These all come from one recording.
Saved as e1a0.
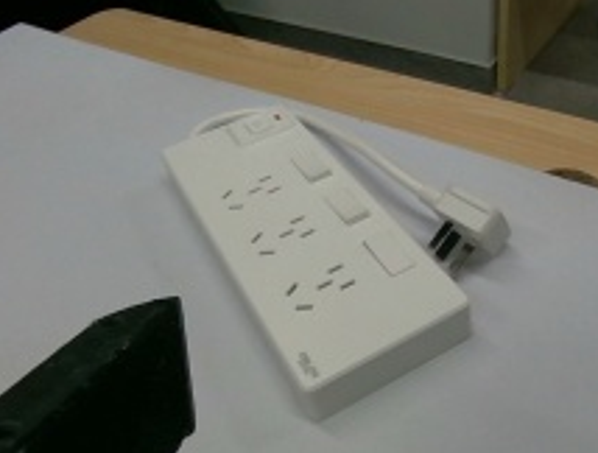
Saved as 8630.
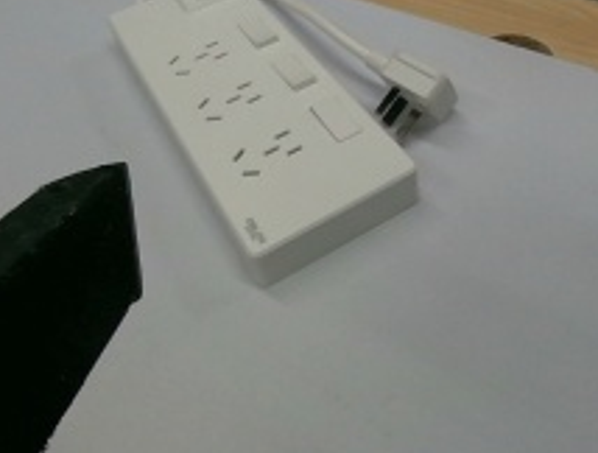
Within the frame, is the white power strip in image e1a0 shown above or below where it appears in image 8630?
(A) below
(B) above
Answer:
A
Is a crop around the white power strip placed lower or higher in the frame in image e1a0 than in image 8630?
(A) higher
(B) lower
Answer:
B
